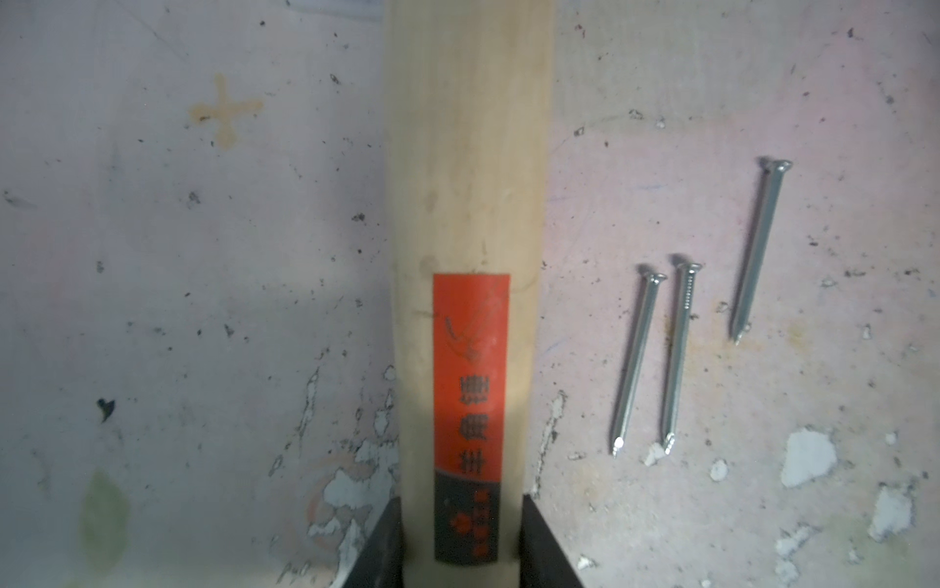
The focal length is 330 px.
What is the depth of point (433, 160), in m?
0.067
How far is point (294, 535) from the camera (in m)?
0.108
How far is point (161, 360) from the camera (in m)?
0.107
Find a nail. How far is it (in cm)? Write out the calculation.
Position in the image: (654, 278)
Edges: (611, 445), (655, 273)
Size in pixels = √((655 − 611)² + (445 − 273)²) = 178 px
Physical size ≈ 5.7 cm
Depth = focal length × physical size ÷ size in pixels = 330 × 5.7 ÷ 178 = 10.6 cm
